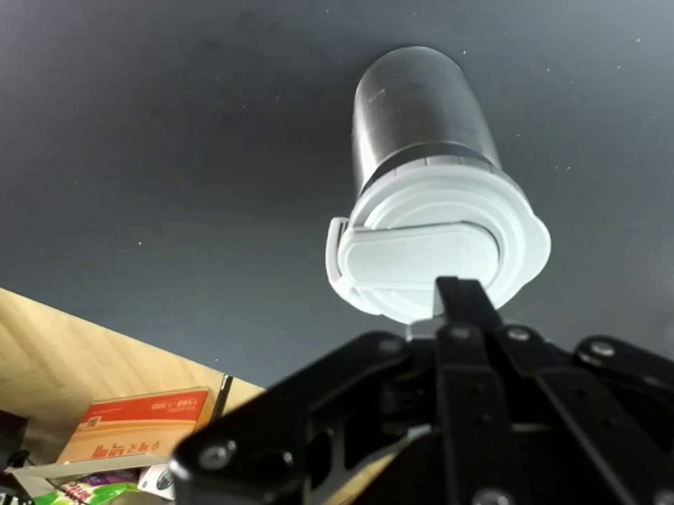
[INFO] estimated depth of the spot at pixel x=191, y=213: 51 cm
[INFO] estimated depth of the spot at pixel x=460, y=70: 40 cm
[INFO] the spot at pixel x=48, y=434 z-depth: 194 cm
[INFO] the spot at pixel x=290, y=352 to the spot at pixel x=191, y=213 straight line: 20 cm
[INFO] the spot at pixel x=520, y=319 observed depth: 56 cm
